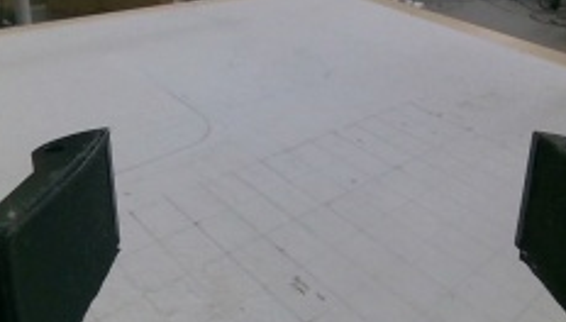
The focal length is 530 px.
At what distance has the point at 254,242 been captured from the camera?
0.233m

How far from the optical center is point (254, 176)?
27.7 centimetres

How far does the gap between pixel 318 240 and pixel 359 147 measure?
91mm

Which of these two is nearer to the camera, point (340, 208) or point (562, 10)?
point (340, 208)

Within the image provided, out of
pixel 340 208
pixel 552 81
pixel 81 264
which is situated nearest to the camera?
pixel 81 264

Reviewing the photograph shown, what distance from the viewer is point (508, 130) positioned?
1.158 feet

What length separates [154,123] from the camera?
1.028ft

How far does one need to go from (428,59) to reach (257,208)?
26.7cm

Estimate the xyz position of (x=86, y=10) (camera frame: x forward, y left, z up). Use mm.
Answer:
(2302, 878, 670)

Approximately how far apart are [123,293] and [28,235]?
142 millimetres

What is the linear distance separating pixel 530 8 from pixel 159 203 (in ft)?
11.709

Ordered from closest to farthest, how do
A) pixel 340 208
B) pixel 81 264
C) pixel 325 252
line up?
1. pixel 81 264
2. pixel 325 252
3. pixel 340 208

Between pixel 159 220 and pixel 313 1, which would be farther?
pixel 313 1

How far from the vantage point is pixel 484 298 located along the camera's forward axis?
21.8 cm

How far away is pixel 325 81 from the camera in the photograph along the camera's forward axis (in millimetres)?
393

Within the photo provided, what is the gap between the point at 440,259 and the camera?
236 mm

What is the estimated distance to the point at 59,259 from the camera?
7.6 centimetres

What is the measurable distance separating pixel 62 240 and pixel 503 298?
0.631ft

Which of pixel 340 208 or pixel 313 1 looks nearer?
pixel 340 208

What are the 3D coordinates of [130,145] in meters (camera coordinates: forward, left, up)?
(0.291, 0.085, 0.009)

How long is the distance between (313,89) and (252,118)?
6.8 cm

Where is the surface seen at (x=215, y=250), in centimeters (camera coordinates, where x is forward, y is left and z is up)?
(22.6, 2.9, -3.8)

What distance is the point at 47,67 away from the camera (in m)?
0.369
